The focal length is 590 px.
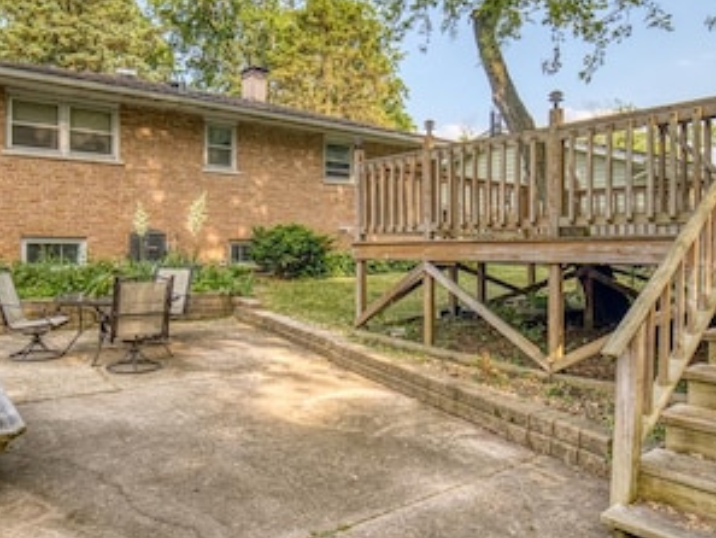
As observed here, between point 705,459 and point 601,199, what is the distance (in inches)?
107

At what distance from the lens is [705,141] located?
15.3 feet

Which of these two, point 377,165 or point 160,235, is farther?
point 160,235

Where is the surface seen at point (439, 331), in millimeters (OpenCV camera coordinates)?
(1032, 785, 7531)

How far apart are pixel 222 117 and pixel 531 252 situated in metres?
9.05

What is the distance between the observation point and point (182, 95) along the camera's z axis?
11745 mm

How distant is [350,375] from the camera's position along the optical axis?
6356 millimetres

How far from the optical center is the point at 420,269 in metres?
6.89

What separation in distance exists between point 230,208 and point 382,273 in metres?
3.90

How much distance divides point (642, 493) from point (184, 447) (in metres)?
2.87

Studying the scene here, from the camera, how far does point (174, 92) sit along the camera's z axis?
38.6 ft

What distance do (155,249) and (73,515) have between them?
367 inches

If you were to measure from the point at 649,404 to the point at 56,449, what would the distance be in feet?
12.3

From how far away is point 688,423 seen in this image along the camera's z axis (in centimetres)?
331

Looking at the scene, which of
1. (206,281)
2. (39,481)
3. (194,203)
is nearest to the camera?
(39,481)

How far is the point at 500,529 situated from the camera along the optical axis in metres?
3.10

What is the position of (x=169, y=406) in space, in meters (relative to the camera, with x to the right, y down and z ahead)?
(-1.61, 1.16, 4.98)

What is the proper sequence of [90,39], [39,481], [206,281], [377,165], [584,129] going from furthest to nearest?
1. [90,39]
2. [206,281]
3. [377,165]
4. [584,129]
5. [39,481]

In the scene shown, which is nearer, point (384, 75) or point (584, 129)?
point (584, 129)

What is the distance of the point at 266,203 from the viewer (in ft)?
44.9

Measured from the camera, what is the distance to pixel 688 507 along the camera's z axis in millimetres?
2949

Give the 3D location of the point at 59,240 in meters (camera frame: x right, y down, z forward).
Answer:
(-5.66, -0.57, 10.93)

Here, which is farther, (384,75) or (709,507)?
(384,75)
